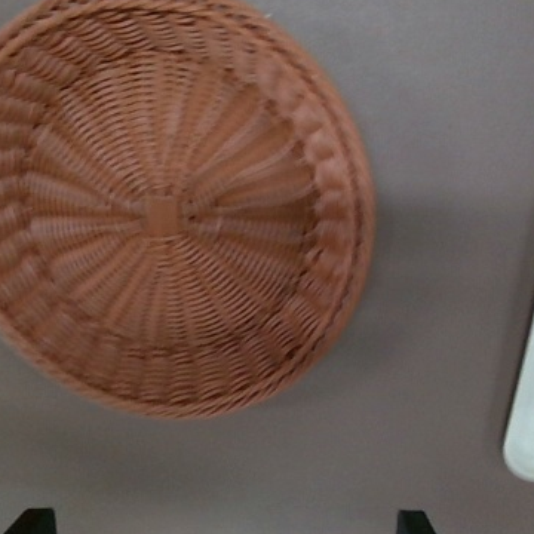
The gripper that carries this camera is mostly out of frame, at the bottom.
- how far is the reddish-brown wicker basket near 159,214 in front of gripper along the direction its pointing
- 278 millimetres.
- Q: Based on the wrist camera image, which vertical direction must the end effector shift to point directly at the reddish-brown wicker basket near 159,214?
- Up.
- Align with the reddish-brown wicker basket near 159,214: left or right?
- Left.
